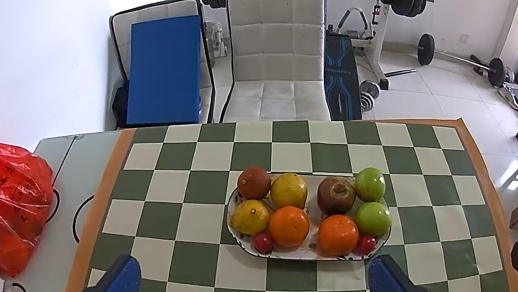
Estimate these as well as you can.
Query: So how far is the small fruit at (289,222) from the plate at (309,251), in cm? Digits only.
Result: 6.4
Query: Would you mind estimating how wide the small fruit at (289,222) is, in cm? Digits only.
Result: 6.1
